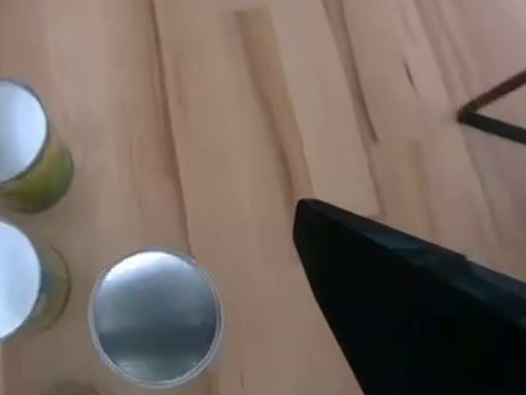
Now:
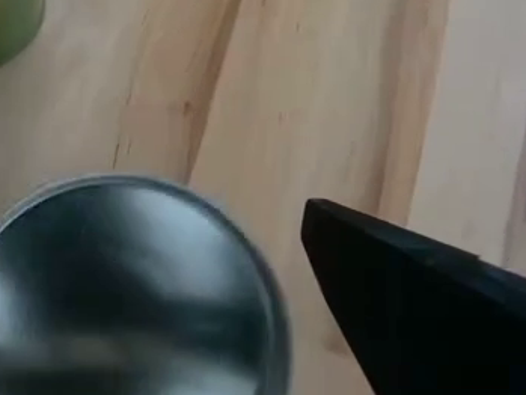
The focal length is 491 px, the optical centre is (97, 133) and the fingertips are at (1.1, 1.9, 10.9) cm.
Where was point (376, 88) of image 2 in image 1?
[259, 112]
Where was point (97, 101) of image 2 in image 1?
[119, 189]
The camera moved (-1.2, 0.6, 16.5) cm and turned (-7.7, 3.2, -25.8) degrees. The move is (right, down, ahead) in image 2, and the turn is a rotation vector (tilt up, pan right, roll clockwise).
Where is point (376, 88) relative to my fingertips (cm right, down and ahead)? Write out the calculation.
In image 1: (259, 112)
Lens distortion: small
Corrected for the turn = (259, 112) rotated by (7.7, -3.2, 25.8) degrees = (238, 115)
Shift in x = 238 - 376 = -138 px
Pixels from centre = 238 - 97 = 141 px
Depth = (focal length * move right - pixels from centre * move ahead) / shift = (491 * (-1.2) - 141 * 16.5) / (-138) = (-589.2 - 2326.5) / (-138) = -2915.7 / (-138) = 21.1 cm
Right of the camera: about 12.1 cm
Down from the camera: about -2.0 cm
Offset = (right, down, depth) - fingertips = (12.1, -2.0, 21.1) - (1.1, 1.9, 10.9) = (11.0, -3.9, 10.2) cm
If I closed now, would that point be between the fingertips? no
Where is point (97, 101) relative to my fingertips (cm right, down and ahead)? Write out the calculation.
In image 1: (119, 189)
Lens distortion: small
Corrected for the turn = (119, 189) rotated by (7.7, -3.2, 25.8) degrees = (81, 123)
Shift in y = 123 - 101 = 22 px
Pixels from centre = 123 - 133 = -10 px
Depth = (focal length * move down - pixels from centre * move ahead) / shift = (491 * 0.6 - (-10) * 16.5) / 22 = (294.6 - (-165)) / 22 = 459.6 / 22 = 20.9 cm
Right of the camera = (x - centre x) * depth / focal length = (97 - 97) * 20.9 / 491 = 0.0 cm
Down from the camera = (y - centre y) * depth / focal length = (101 - 133) * 20.9 / 491 = -1.4 cm
Offset = (right, down, depth) - fingertips = (0.0, -1.4, 20.9) - (1.1, 1.9, 10.9) = (-1.1, -3.3, 10.0) cm
If I closed now, would that point be between the fingertips? no
